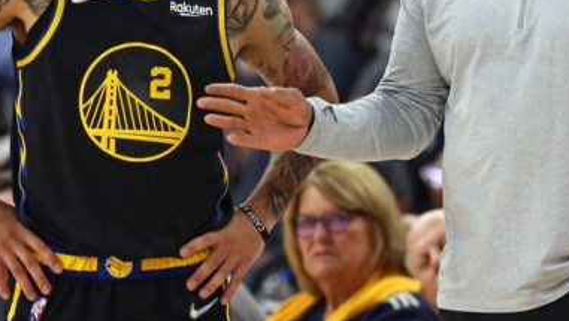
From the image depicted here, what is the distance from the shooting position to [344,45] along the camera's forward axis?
19.6 metres

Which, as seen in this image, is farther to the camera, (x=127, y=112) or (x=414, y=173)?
(x=414, y=173)

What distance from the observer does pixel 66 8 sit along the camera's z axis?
28.1 feet

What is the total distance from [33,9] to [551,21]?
1.27 m

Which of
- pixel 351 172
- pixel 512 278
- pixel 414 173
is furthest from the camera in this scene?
pixel 414 173

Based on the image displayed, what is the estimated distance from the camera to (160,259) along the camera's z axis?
8.55 metres

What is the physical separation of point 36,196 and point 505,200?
1151 mm

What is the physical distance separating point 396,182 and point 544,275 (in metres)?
8.97

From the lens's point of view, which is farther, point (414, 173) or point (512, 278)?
point (414, 173)

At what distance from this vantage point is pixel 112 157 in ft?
27.7

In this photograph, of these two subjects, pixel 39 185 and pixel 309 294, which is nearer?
pixel 39 185

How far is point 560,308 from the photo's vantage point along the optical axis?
25.8ft

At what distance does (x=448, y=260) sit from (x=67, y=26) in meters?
0.99

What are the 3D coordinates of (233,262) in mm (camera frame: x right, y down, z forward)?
(-111, 223, 8725)

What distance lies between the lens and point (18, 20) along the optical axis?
869 cm

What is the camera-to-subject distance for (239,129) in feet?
27.0

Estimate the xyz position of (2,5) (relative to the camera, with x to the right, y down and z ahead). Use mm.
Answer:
(-609, -335, 8576)

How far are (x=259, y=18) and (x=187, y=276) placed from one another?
2.19 ft

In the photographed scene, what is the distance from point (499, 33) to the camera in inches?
316

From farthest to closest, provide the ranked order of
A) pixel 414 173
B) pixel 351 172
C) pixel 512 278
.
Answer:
pixel 414 173 > pixel 351 172 > pixel 512 278

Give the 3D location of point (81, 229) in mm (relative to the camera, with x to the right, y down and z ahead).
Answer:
(-431, 146, 8439)

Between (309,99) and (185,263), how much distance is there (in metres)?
0.50

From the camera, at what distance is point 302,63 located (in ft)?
30.1
